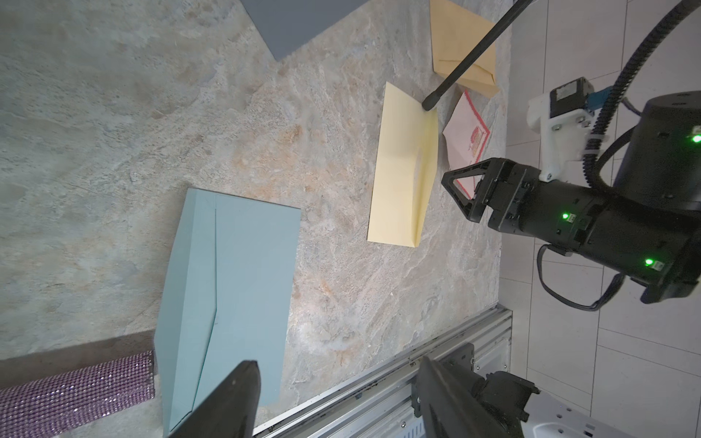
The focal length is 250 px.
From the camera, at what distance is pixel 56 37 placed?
0.173 m

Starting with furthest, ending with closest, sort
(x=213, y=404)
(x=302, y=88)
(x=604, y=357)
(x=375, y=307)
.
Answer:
1. (x=604, y=357)
2. (x=375, y=307)
3. (x=302, y=88)
4. (x=213, y=404)

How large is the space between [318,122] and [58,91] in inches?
8.46

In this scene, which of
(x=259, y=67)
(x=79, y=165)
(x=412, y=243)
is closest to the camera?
(x=79, y=165)

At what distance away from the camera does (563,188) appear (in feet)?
0.777

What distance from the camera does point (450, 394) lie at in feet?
0.231

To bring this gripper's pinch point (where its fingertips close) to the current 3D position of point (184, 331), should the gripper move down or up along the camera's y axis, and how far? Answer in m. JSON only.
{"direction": "down", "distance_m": 0.039}

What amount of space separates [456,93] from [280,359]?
50.6 centimetres

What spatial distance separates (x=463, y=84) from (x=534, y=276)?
474 millimetres

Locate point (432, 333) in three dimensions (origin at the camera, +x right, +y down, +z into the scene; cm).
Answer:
(17.6, 18.5, 46.7)

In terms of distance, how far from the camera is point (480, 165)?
11.90 inches

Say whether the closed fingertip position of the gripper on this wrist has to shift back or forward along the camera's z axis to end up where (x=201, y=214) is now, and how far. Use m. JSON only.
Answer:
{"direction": "forward", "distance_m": 0.135}

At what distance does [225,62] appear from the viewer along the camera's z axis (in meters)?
0.235

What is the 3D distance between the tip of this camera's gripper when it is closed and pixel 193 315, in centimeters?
20.1

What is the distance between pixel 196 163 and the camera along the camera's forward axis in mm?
228

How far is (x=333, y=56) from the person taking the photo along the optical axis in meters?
0.301

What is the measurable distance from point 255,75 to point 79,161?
0.533 feet

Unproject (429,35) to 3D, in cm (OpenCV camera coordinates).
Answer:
(14.7, -29.8, 39.9)

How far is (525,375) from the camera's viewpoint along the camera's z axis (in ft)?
2.123

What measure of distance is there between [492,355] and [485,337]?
0.224ft

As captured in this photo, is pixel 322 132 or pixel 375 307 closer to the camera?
pixel 322 132

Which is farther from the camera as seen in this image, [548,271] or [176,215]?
[548,271]

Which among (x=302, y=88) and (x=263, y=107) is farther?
(x=302, y=88)

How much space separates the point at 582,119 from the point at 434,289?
1.017 feet

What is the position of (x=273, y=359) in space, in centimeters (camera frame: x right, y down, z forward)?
(-7.8, 14.1, 28.5)

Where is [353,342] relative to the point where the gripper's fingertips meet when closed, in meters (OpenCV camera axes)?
(0.020, 0.103, 0.261)

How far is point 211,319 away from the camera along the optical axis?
245 mm
